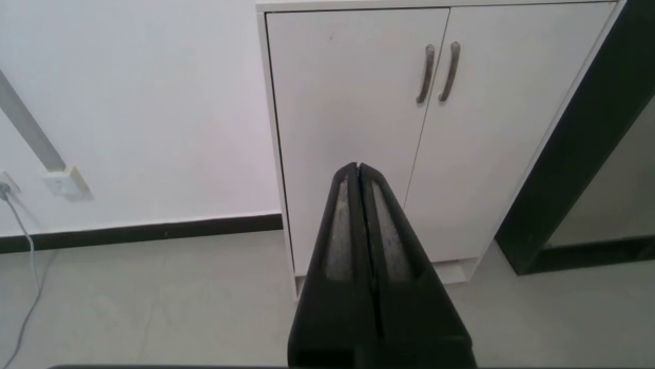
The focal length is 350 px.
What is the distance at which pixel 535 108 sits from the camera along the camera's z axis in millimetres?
591

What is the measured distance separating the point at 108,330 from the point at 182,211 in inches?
14.23

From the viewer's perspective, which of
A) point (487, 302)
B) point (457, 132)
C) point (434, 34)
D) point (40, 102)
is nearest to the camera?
point (434, 34)

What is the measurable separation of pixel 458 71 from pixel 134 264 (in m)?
1.014

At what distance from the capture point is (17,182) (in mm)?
906

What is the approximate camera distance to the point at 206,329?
0.902 meters

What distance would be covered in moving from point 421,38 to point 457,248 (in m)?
0.575

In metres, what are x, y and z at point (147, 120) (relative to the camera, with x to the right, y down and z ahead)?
(-0.426, -0.151, 0.822)

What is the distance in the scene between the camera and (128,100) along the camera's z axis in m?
0.783

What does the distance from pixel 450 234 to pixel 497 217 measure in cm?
11.0

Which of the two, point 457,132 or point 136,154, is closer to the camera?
point 457,132

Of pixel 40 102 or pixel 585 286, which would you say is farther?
pixel 585 286

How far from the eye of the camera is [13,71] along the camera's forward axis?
716mm

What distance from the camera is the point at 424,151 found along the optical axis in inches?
24.55

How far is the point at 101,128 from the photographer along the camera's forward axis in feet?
2.697

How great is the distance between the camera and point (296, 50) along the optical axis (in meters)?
0.454

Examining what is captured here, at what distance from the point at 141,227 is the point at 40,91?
1.470 feet

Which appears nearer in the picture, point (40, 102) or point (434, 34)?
point (434, 34)

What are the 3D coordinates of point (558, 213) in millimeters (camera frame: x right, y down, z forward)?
(558, 70, 828)

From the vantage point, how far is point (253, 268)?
102.8 centimetres

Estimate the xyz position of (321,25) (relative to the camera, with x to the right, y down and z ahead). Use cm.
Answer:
(-0.8, -20.0, 43.8)

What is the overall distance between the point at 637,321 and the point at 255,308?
1054 mm

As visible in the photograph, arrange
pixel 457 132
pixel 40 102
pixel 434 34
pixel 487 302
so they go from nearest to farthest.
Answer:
pixel 434 34 < pixel 457 132 < pixel 40 102 < pixel 487 302
